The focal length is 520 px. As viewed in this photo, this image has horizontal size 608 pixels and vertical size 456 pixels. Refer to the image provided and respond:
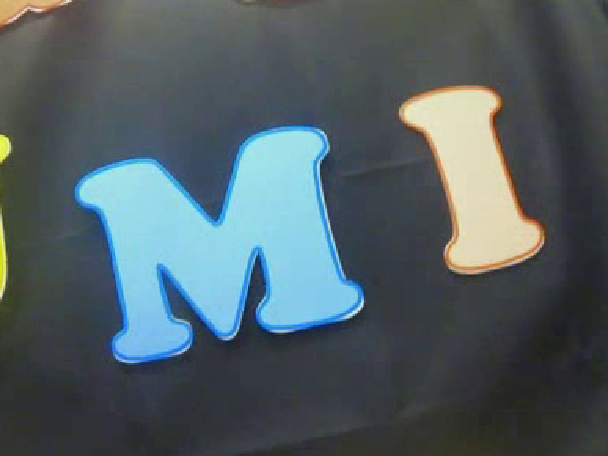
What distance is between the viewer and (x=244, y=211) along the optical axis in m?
0.70

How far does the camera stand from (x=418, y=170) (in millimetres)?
762

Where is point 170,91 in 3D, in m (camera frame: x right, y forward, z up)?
(-0.192, 0.718, 0.237)

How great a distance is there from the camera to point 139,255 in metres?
0.67

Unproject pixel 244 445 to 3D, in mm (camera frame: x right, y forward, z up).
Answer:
(-80, 677, -362)

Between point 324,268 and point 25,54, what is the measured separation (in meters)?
0.62

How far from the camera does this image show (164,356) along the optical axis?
26.12 inches

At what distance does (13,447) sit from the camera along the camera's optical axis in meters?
0.63

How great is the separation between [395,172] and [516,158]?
9.00 inches

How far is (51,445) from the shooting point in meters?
0.65

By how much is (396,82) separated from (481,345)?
481 mm

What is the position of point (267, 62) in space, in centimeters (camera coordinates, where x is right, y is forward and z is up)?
(-4.7, 74.2, 29.1)

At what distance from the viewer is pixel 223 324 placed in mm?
684

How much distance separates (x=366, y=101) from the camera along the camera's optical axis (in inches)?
29.70

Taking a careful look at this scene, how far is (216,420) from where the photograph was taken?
672 millimetres

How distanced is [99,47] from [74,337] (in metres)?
0.51

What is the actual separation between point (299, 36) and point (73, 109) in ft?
1.21

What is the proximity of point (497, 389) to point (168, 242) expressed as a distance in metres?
0.58
